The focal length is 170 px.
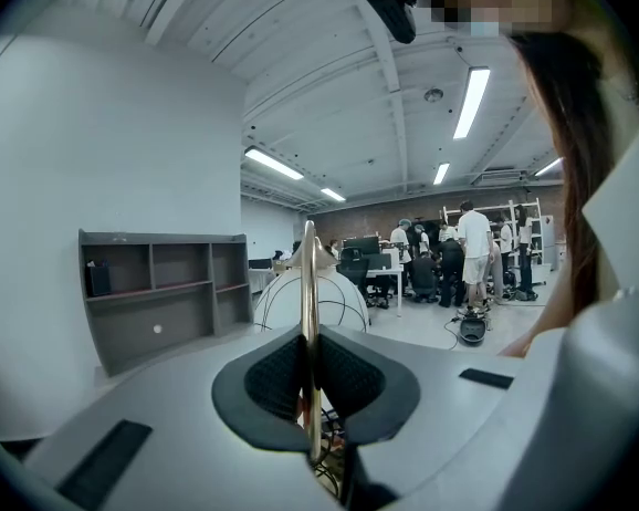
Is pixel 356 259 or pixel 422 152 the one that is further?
pixel 422 152

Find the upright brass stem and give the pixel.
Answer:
(307, 298)

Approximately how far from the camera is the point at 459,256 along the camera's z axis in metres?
2.25

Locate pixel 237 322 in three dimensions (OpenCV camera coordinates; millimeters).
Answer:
(-539, 451, 994)

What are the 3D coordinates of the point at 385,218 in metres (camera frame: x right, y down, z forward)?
(1.889, -1.046, 4.554)

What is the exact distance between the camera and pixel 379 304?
285.2 centimetres

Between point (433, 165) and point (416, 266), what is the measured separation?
87.65 inches

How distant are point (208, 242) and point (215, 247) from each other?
0.16 m

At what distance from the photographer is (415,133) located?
1993 mm

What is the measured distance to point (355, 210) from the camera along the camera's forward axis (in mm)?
4826

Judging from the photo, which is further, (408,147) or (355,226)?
(355,226)

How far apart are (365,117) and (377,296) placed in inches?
113.76

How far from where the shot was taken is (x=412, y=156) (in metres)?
2.65

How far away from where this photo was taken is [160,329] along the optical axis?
599 mm

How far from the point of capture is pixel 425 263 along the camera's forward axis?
2.67 metres

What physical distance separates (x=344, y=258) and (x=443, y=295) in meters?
1.93

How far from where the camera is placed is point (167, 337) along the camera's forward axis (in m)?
0.62

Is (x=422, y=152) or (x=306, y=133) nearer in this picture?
(x=306, y=133)
